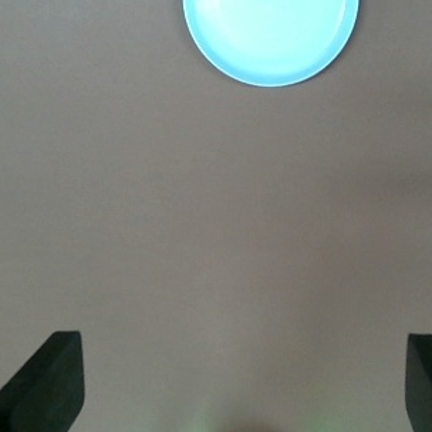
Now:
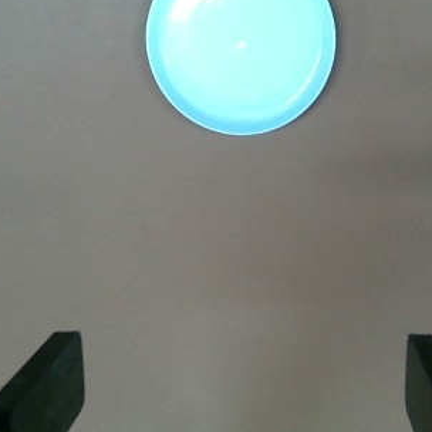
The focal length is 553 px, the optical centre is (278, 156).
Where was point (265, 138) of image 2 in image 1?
[290, 90]
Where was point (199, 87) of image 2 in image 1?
[230, 41]
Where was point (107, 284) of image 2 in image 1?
[135, 228]
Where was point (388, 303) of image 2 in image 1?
[399, 253]
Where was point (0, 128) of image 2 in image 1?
[42, 75]
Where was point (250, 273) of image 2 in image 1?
[270, 220]
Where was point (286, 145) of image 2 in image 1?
[308, 99]
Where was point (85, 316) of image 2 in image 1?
[113, 257]
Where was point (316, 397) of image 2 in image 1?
[327, 342]
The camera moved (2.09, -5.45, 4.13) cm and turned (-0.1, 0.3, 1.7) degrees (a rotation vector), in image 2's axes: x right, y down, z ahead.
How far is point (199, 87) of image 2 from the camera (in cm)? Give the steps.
Match in image 1: (230, 41)
Lens distortion: small
Without the rotation = (230, 41) rotated by (0.1, -0.3, -1.7) degrees = (224, 41)
Parallax in y = 41 - 87 = -46 px
Pixels from centre = 41 - 156 = -115 px
Depth = (focal length * move down - pixels from centre * move ahead) / parallax = (553 * (-5.45) - (-115) * 4.13) / (-46) = (-3013.85 - (-474.95)) / (-46) = -2538.9 / (-46) = 55.2 cm
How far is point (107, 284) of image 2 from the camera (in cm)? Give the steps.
Match in image 1: (135, 228)
Lens distortion: small
Without the rotation = (135, 228) rotated by (0.1, -0.3, -1.7) degrees = (134, 231)
Parallax in y = 231 - 284 = -53 px
Pixels from centre = 231 - 156 = 75 px
Depth = (focal length * move down - pixels from centre * move ahead) / parallax = (553 * (-5.45) - 75 * 4.13) / (-53) = (-3013.85 - 309.75) / (-53) = -3323.6 / (-53) = 62.7 cm
